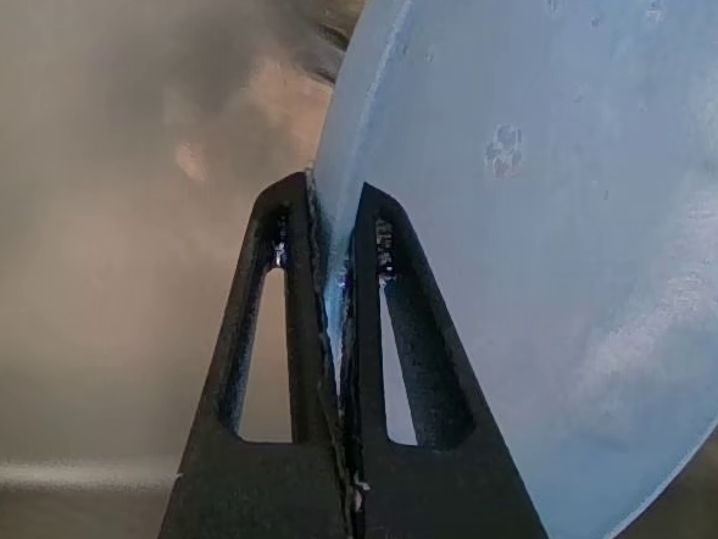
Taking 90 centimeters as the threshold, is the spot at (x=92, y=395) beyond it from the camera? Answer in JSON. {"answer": false}
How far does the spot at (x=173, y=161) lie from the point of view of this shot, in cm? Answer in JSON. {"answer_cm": 38.9}
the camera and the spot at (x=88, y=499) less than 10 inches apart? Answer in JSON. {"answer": false}
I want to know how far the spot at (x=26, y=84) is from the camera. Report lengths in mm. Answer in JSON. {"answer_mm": 362}
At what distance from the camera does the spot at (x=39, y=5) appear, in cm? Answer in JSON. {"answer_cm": 35.4}
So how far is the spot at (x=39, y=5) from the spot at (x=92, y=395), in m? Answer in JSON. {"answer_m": 0.201}
